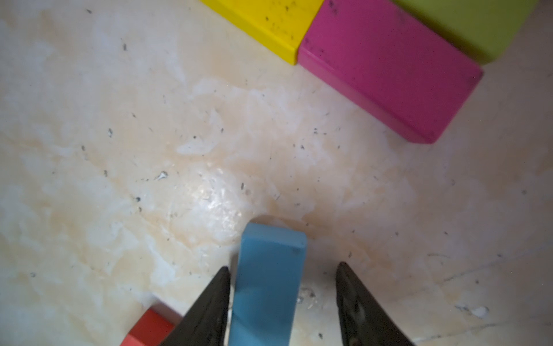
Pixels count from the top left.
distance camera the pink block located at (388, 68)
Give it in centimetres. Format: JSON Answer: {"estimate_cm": 6.9}
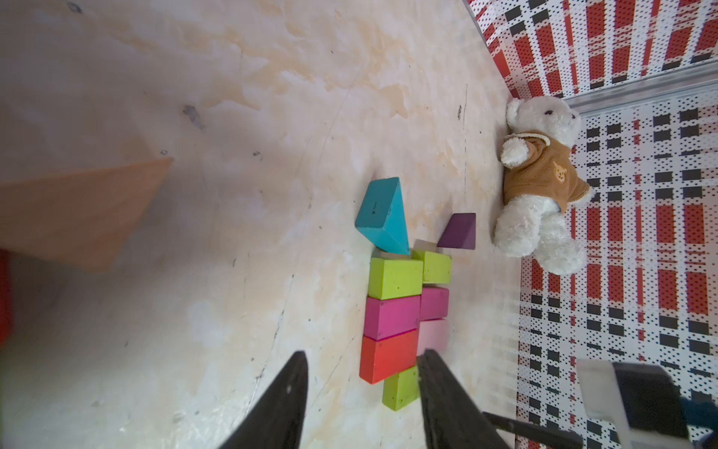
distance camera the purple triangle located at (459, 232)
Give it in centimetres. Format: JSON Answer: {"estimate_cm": 29.1}
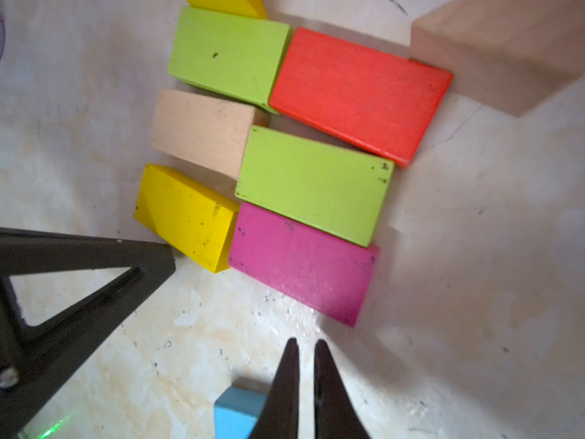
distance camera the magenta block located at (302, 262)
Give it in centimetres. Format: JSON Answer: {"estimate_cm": 10.0}
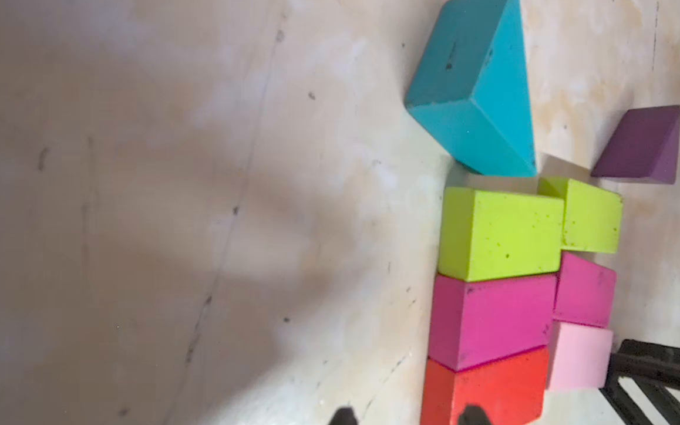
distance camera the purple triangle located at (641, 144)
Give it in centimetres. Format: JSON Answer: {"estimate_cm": 18.8}
